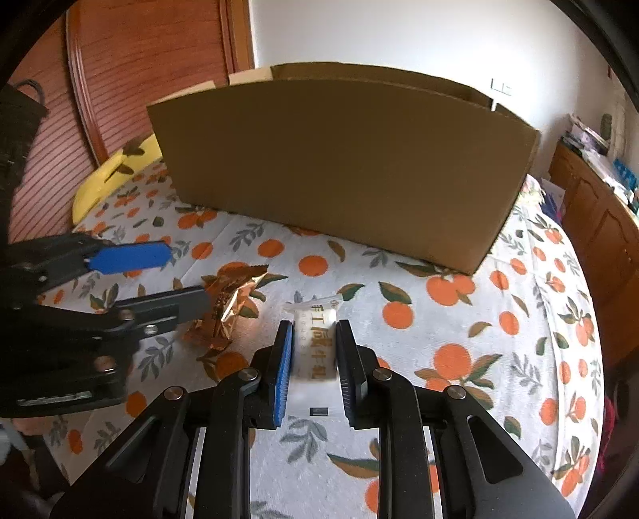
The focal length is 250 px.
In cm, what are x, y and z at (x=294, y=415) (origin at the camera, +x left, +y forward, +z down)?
(1.0, 11.1, 7.9)

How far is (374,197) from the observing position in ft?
0.50

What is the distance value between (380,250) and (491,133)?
0.12 meters

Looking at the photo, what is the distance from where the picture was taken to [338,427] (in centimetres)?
10.6

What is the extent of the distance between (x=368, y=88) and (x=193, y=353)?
18.3cm

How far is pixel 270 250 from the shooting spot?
190 millimetres

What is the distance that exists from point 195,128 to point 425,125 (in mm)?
164

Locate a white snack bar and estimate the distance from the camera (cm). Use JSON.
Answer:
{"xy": [317, 347], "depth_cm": 10.7}

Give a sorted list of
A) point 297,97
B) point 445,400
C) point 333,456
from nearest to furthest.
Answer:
1. point 445,400
2. point 333,456
3. point 297,97

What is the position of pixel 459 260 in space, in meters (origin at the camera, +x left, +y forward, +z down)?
(-0.109, 0.159, -0.003)

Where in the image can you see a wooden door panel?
(132, 80)

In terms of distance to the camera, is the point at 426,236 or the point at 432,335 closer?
the point at 432,335

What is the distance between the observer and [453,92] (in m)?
0.22

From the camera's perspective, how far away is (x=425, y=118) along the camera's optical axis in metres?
0.10

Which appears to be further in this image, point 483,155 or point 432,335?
point 432,335

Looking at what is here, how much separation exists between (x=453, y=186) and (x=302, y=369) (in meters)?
0.13

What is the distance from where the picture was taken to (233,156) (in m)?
0.17

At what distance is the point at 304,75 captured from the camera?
0.939 feet

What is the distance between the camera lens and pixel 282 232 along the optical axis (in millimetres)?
204
